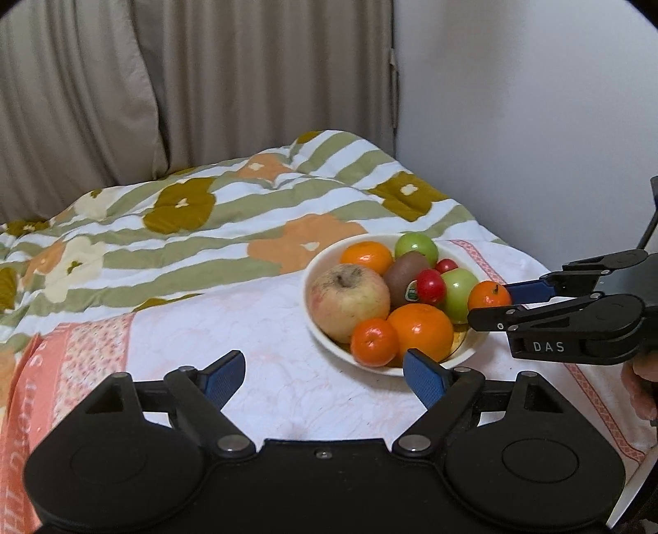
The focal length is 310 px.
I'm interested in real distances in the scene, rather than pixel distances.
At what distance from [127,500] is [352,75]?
142.5cm

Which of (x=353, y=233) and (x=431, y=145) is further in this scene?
(x=431, y=145)

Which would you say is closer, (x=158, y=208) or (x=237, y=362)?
(x=237, y=362)

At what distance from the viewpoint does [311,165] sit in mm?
1028

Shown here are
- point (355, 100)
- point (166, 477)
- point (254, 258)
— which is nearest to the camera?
point (166, 477)

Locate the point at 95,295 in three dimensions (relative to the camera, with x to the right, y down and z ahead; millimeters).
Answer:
(-564, 24, 604)

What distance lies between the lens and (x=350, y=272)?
26.3 centimetres

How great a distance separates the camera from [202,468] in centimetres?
5.1

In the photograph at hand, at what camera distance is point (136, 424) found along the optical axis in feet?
0.200

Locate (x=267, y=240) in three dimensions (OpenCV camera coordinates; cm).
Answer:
(-13.4, -10.7, 71.3)

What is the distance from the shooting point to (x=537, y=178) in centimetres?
66.7

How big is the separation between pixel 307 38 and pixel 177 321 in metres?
1.205

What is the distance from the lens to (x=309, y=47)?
962mm

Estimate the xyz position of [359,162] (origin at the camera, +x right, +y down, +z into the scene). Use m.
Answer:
(0.117, -0.407, 0.960)

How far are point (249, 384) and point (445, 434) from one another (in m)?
0.222

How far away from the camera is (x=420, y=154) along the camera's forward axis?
46.01 inches

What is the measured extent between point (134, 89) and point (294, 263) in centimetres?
85.2

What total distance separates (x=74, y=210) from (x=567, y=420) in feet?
4.789

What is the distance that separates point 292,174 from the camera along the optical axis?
3.208ft

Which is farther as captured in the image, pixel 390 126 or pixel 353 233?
pixel 390 126

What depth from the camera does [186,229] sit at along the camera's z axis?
2.559ft

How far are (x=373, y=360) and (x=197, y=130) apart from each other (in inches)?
47.56

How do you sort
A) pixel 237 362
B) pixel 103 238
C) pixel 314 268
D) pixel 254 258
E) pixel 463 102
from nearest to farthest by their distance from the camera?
pixel 237 362 < pixel 314 268 < pixel 254 258 < pixel 103 238 < pixel 463 102
